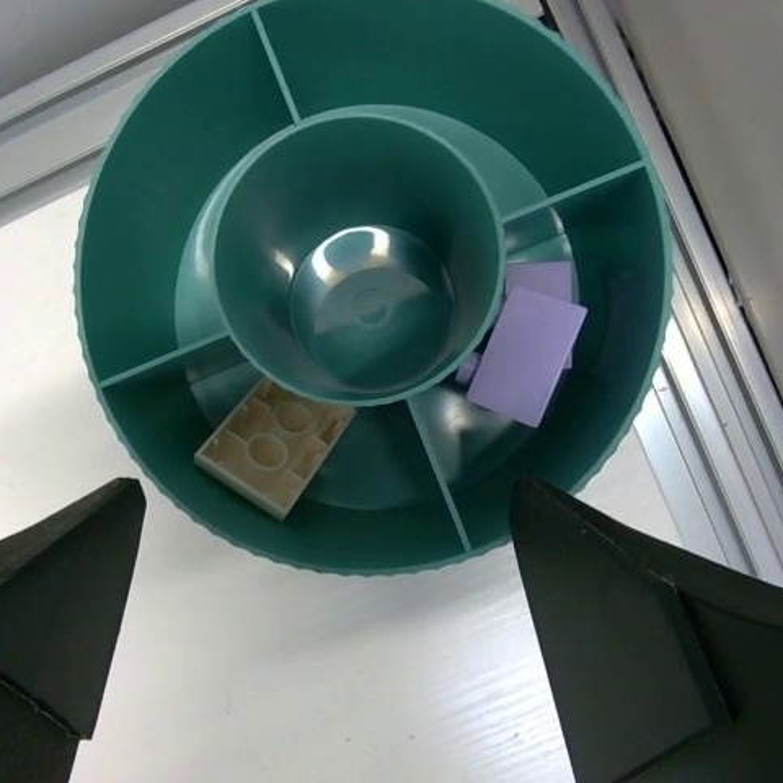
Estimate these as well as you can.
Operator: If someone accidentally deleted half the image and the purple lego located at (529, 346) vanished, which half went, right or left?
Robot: right
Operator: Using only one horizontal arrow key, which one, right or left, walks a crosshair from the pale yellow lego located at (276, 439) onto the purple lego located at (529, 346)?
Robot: right
